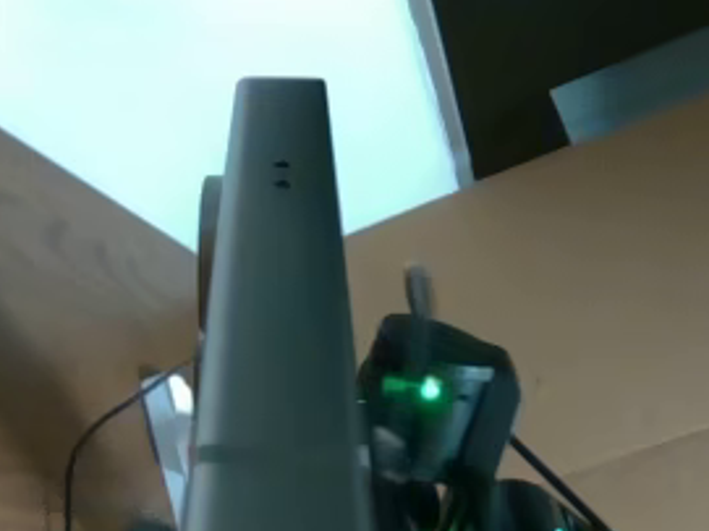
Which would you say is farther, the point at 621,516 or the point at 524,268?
the point at 524,268

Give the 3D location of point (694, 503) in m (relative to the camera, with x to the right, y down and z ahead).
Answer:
(0.416, 0.293, 1.068)

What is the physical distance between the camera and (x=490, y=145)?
1.192 meters

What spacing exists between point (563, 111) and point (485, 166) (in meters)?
0.129

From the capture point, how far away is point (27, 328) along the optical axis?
0.638 m

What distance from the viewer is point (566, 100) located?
3.975 ft

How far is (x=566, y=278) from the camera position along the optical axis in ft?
3.836

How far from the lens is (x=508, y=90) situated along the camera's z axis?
3.712ft

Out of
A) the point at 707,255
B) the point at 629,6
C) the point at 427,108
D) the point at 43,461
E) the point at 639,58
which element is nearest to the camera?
the point at 43,461

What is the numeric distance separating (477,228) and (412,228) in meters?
0.092

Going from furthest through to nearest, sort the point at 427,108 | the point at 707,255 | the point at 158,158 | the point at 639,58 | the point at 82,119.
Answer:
the point at 639,58
the point at 707,255
the point at 427,108
the point at 158,158
the point at 82,119

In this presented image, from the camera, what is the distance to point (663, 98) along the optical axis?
120.9 cm

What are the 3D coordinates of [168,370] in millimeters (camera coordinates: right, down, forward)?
(-201, 113, 903)

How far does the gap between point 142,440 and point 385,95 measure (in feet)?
1.442

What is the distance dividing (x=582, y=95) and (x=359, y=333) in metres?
0.454

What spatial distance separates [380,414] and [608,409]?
2.682 ft

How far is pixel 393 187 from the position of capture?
115.9 cm

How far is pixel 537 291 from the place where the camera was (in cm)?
117.2

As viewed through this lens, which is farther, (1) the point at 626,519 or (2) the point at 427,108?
(1) the point at 626,519

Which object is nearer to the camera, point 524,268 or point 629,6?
point 629,6

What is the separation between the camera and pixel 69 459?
0.630m

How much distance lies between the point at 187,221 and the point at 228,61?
1.090 feet

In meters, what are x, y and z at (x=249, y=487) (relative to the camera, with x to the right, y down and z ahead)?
(-0.008, 0.018, 0.066)
